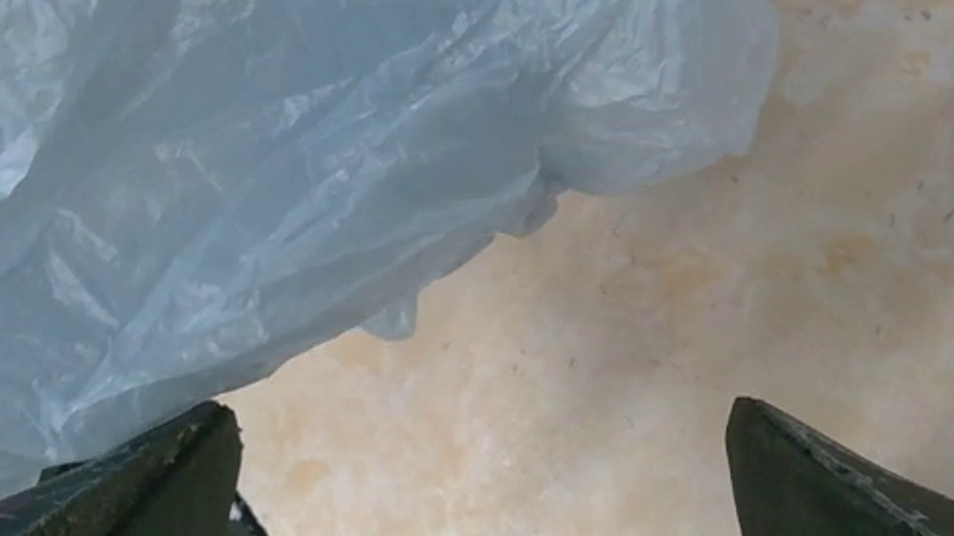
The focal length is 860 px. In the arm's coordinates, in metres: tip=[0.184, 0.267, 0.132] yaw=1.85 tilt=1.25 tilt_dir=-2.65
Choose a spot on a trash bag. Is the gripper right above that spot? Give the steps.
Trash bag: at (262, 50)
Going straight down, the gripper lands at: (714, 487)
Gap right in the picture ≈ -0.010 m
Gap up in the picture ≈ 0.052 m
Picture right, in the arm's axes = (cos(yaw), sin(yaw)) = (cos(1.85), sin(1.85)) = (-0.276, 0.961)
Picture up, in the arm's axes = (-sin(yaw), cos(yaw)) = (-0.961, -0.276)
Move = gap right · picture right + gap up · picture up = -0.010 · (-0.276, 0.961) + 0.052 · (-0.961, -0.276) = (-0.047, -0.024) m
Goal = tip + move = (0.184, 0.267) + (-0.047, -0.024) = (0.137, 0.243) m
Distance to move = √((-0.047)² + (-0.024)²) = 0.053 m
Lined up (within 0.02 m)? 0.053 ≥ 0.02, so no
